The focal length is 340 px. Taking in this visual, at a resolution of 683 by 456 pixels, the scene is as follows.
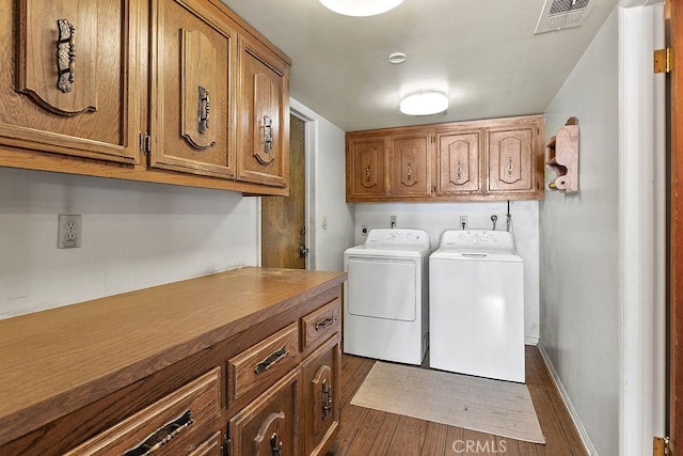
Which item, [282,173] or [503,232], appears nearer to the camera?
[282,173]

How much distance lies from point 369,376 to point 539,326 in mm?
1771

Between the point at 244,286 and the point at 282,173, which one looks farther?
the point at 282,173

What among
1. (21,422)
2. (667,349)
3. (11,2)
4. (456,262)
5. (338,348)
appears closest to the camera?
(21,422)

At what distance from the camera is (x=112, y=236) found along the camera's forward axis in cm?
131

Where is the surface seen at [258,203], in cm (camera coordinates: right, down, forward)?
(-54, -16, 221)

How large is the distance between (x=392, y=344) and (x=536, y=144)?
7.10 ft

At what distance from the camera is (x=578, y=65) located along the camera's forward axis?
1.96 meters

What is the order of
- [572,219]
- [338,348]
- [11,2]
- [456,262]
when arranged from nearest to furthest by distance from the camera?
[11,2], [338,348], [572,219], [456,262]

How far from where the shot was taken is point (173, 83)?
1202mm

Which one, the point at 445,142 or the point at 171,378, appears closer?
the point at 171,378

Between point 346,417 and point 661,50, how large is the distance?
7.73 feet

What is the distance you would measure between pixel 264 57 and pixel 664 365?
2164 mm

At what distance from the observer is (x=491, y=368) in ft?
8.65

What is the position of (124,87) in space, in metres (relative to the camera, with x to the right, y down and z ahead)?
(-0.66, -0.43, 1.03)

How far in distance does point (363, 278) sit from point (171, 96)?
2220 millimetres

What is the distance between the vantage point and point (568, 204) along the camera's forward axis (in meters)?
2.20

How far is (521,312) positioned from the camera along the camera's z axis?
2584 millimetres

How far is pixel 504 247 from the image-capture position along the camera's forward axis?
317 centimetres

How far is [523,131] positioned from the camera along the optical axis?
3016mm

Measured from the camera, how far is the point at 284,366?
1.28m

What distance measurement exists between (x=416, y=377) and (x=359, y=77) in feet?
7.35

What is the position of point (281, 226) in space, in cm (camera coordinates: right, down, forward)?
(-46, -1, 259)
